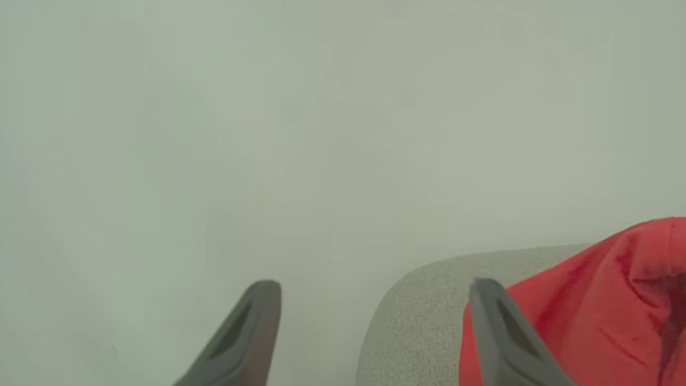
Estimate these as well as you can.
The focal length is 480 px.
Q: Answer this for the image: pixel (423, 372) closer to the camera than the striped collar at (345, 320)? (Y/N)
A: no striped collar in view
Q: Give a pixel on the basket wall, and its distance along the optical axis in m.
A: not visible
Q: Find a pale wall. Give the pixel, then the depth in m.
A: (356, 89), 0.474 m
